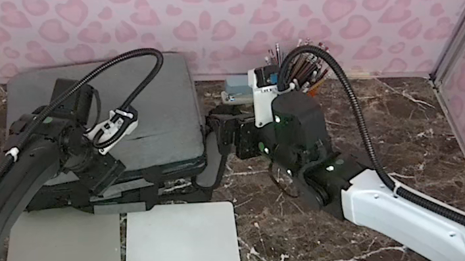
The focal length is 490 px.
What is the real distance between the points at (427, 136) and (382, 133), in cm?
9.9
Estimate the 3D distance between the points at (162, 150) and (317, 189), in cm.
40.5
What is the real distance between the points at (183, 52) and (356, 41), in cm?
42.1
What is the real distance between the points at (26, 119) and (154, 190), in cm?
37.2
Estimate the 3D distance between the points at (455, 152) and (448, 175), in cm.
7.6
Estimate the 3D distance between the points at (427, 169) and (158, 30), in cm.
67.3
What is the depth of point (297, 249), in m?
0.945
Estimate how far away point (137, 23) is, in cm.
114.7
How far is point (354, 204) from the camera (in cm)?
60.0
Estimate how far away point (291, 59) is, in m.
0.670
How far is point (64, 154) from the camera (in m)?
0.653
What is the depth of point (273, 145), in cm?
72.4
